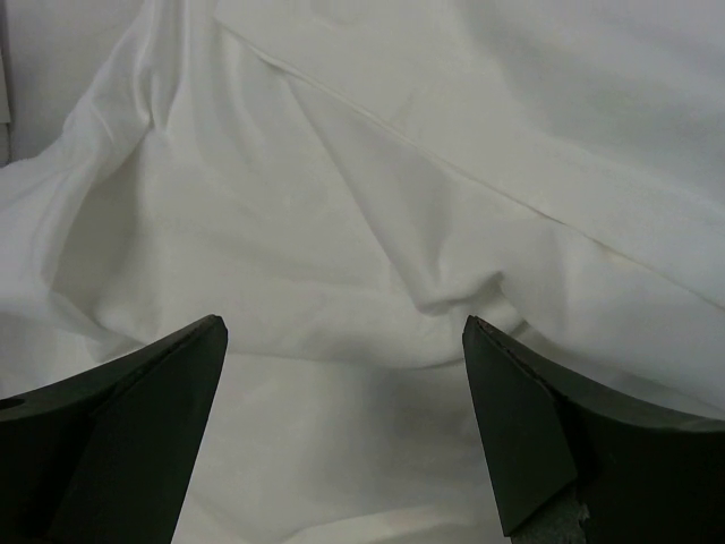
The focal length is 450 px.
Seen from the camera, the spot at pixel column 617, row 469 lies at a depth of 6.2 cm.
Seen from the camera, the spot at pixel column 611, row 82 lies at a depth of 16.0 cm.
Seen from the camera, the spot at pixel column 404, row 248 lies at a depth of 20.0 cm.
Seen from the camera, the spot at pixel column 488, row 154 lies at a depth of 18.1 cm.
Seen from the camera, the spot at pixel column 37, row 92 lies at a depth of 30.7 cm.
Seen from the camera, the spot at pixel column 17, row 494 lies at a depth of 6.2 cm.
